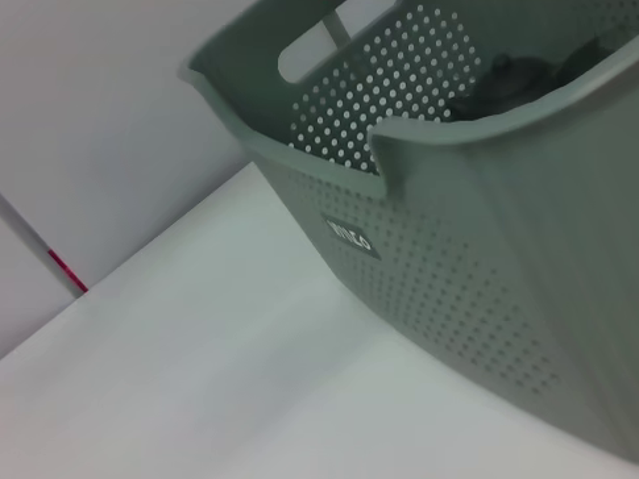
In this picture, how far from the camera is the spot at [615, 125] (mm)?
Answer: From the lens, the spot at [615, 125] is about 238 millimetres away.
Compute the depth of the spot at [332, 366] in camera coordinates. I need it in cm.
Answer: Seen from the camera, the spot at [332, 366] lies at a depth of 51.5 centimetres.
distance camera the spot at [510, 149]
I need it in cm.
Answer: The spot at [510, 149] has a depth from the camera of 23.8 centimetres.
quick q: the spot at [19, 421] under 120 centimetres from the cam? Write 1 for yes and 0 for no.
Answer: 1
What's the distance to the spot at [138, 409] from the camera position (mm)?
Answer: The depth of the spot at [138, 409] is 604 millimetres.
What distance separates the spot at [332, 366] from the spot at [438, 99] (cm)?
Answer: Going straight from the spot at [332, 366] to the spot at [438, 99] covers 23.1 centimetres.
